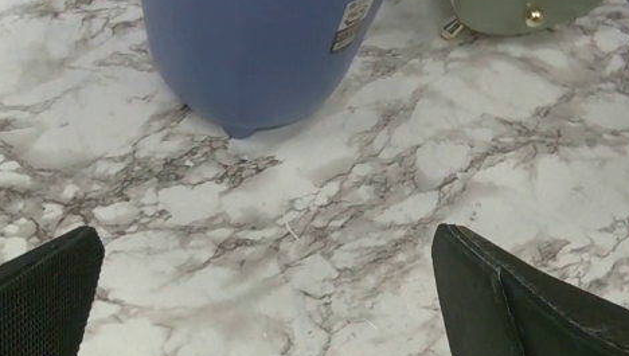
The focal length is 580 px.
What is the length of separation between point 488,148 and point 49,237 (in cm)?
45.5

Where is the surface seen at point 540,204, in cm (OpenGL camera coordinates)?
(23.9, -2.8, -62.6)

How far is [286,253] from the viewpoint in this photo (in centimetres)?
54.4

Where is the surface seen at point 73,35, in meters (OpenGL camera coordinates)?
(-0.257, 0.151, -0.605)

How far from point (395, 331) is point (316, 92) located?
227mm

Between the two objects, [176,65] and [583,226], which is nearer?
[176,65]

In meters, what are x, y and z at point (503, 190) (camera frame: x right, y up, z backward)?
(0.199, -0.013, -0.624)

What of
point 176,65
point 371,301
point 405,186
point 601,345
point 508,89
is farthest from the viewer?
point 508,89

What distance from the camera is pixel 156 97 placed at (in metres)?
0.59

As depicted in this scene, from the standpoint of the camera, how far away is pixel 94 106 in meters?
0.57

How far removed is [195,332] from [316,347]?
105 mm

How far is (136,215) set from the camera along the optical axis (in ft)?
1.74

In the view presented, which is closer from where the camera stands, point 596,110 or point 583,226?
point 583,226

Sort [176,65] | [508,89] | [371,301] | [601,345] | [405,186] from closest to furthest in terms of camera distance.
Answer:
[601,345] → [176,65] → [371,301] → [405,186] → [508,89]

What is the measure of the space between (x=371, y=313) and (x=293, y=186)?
143 millimetres

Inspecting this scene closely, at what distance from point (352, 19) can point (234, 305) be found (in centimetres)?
26.3

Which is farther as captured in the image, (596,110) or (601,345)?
(596,110)

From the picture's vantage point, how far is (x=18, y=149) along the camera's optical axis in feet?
1.76

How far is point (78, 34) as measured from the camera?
0.61m

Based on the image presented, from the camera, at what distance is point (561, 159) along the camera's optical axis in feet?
2.16

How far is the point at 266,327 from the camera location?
1.670 ft

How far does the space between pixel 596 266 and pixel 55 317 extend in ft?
1.96

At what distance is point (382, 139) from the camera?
24.56 inches
